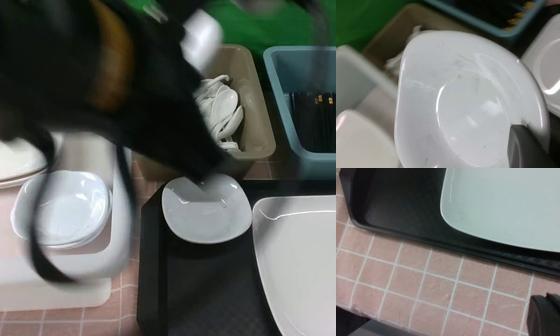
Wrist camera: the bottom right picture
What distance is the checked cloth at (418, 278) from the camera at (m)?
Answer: Estimated at 0.314 metres.
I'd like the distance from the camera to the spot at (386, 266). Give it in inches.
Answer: It's 13.0 inches away.
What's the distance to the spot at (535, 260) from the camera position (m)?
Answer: The spot at (535, 260) sits about 0.273 metres away.
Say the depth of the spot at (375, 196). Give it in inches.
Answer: Estimated at 13.8 inches.
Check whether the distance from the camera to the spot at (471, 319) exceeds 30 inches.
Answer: no
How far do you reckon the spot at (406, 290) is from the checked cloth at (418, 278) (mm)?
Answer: Approximately 25 millimetres.
